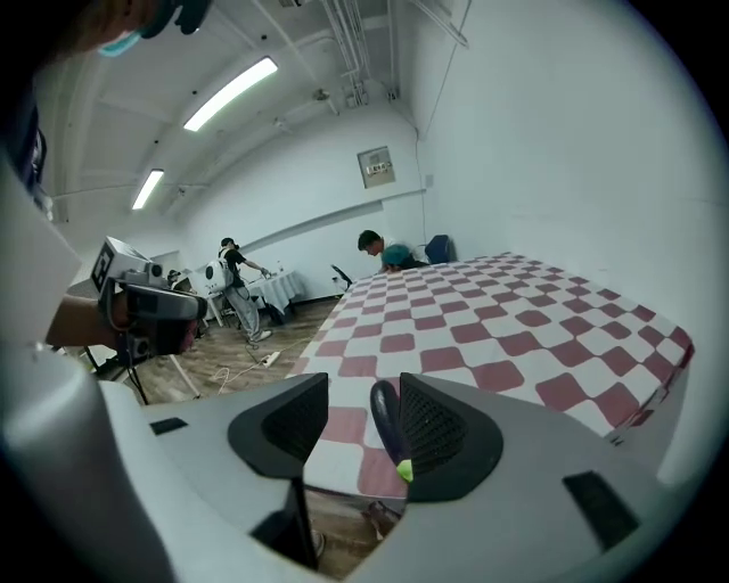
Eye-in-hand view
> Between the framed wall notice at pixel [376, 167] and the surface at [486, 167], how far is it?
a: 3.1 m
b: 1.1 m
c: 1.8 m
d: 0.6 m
c
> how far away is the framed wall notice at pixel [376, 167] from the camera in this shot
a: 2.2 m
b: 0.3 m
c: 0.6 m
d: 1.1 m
a
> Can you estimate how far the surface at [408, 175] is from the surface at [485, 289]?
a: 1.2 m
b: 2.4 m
b
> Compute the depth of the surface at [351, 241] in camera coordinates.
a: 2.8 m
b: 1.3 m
a
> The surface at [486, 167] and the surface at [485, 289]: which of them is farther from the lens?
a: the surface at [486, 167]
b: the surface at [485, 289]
a
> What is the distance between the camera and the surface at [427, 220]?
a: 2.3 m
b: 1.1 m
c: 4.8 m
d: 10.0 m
a
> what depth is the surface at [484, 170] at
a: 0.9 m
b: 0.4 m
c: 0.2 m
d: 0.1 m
a
